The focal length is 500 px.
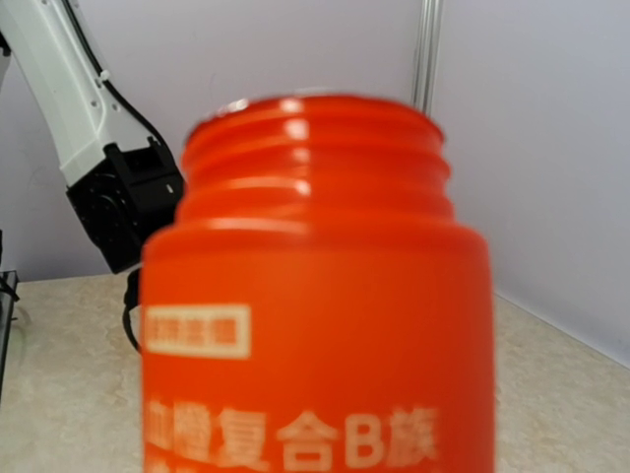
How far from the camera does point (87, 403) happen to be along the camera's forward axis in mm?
452

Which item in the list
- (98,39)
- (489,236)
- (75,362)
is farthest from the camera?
(489,236)

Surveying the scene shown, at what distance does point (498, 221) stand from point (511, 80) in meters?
0.24

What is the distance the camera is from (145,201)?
340mm

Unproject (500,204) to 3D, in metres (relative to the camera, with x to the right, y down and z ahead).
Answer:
(0.321, -0.055, 0.816)

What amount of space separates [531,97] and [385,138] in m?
0.79

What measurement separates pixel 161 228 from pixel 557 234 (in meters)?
0.60

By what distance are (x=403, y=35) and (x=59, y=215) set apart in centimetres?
68.9

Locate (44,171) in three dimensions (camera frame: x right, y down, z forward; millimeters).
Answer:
(-397, -97, 697)

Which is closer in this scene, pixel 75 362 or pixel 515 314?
pixel 75 362

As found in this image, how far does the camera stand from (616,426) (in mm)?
467

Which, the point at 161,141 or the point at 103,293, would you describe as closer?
the point at 161,141

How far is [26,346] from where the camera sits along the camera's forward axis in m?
0.53

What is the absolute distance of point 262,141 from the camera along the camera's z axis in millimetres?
60

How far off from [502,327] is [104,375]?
0.52m

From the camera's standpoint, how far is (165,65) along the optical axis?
735 millimetres

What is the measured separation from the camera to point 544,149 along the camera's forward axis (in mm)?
723

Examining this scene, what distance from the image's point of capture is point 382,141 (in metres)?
0.06

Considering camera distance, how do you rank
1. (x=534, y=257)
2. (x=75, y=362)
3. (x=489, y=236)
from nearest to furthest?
(x=75, y=362), (x=534, y=257), (x=489, y=236)

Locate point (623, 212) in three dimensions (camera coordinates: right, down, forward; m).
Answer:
(0.423, -0.033, 0.611)

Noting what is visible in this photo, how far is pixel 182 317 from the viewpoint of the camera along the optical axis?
0.05 meters

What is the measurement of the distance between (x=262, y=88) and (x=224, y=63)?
0.08m

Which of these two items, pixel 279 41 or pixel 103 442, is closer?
pixel 103 442
